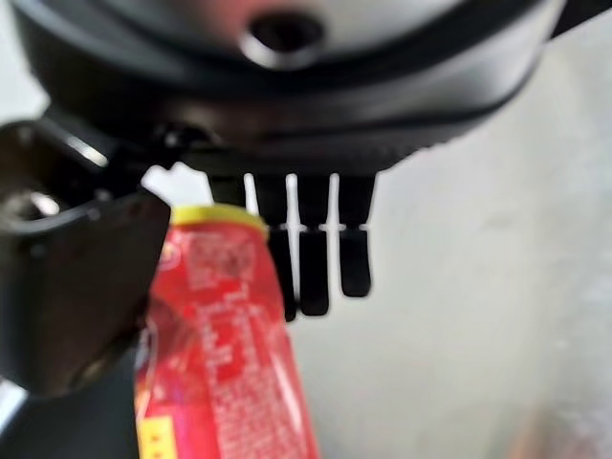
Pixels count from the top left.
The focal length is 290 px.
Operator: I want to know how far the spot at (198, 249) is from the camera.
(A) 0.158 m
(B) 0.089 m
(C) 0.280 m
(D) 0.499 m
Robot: B
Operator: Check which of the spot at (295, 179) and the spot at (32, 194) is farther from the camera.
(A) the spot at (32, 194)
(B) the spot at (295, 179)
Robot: B
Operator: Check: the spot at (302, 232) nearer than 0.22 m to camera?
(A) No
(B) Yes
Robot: B
